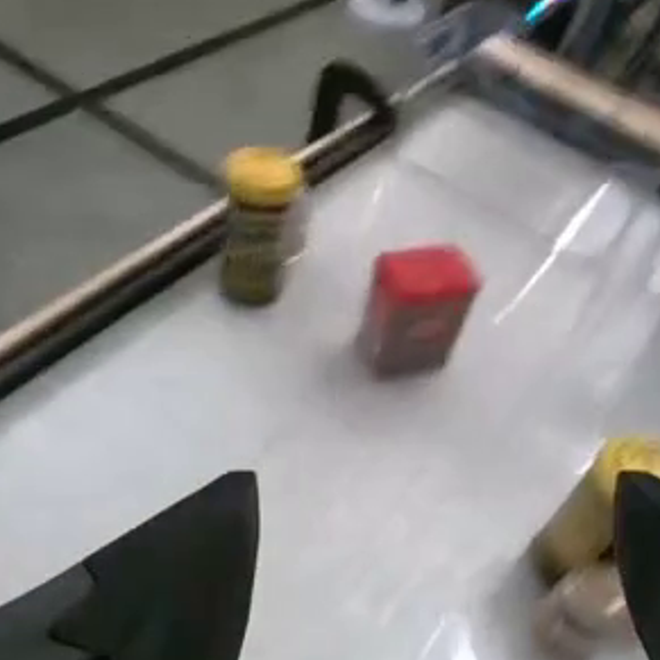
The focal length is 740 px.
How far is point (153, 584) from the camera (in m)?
0.069
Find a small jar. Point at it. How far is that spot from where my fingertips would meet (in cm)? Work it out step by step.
Where the fingertips would meet: at (444, 508), depth: about 11.0 cm
Small jar: at (264, 171), depth: about 47.1 cm
Ahead = object depth - fingertip depth = 47.1 - 11.0 = 36.1 cm
Right of the fingertips: about -8.2 cm
Down from the fingertips: about -15.3 cm
Distance = sqrt(ahead^2 + right^2 + down^2) = sqrt(36.1^2 + (-8.2)^2 + (-15.3)^2) = 40.1 cm
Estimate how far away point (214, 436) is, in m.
0.467
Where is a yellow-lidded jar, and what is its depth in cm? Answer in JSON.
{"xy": [577, 536], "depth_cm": 40.2}
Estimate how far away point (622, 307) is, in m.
0.628
